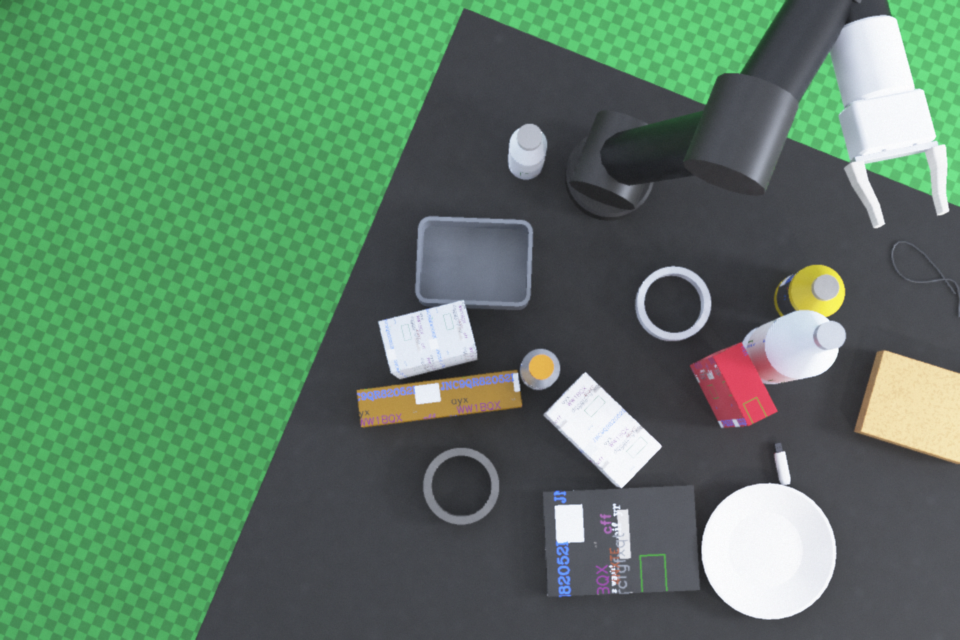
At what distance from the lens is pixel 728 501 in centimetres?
165.0

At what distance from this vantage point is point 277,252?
2.481m

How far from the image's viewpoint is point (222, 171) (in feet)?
8.188

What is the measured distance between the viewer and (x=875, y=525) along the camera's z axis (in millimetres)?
1669

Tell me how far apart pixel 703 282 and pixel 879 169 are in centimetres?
97.0

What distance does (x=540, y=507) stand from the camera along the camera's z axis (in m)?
1.673

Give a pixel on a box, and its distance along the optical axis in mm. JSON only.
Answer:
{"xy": [733, 387], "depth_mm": 1514}

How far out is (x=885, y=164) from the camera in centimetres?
249.1

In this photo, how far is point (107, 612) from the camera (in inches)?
95.31

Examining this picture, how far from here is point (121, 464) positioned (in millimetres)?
2446

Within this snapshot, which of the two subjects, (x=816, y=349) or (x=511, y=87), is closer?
(x=816, y=349)

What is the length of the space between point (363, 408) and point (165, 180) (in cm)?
102.9

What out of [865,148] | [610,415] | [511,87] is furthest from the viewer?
[511,87]

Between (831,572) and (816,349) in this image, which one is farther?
(831,572)

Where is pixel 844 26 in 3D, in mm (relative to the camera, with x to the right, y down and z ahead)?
(373, -301, 1357)

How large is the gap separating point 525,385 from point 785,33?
577 millimetres

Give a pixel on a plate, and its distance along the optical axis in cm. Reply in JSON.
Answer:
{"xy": [768, 551], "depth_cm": 166.3}

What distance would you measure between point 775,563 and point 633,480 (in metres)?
0.204

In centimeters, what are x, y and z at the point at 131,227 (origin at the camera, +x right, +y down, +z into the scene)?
(-65.4, -17.4, 248.7)
